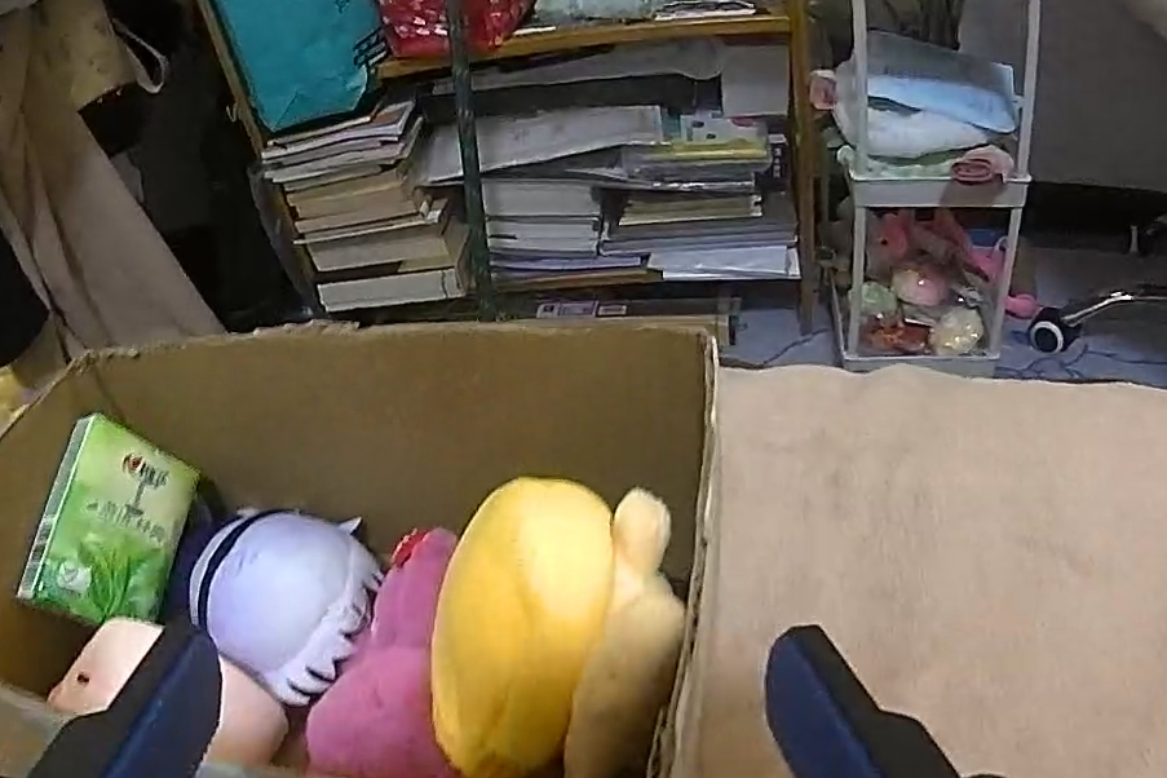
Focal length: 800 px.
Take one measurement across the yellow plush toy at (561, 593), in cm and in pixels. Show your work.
True size ≈ 6.3 cm
Edge pixels: (546, 765), (572, 482)
Apparent size = √((572 - 546)² + (765 - 482)²) = 284 px
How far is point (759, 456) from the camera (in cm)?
32.5
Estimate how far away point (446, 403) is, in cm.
25.5
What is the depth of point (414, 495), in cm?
28.6
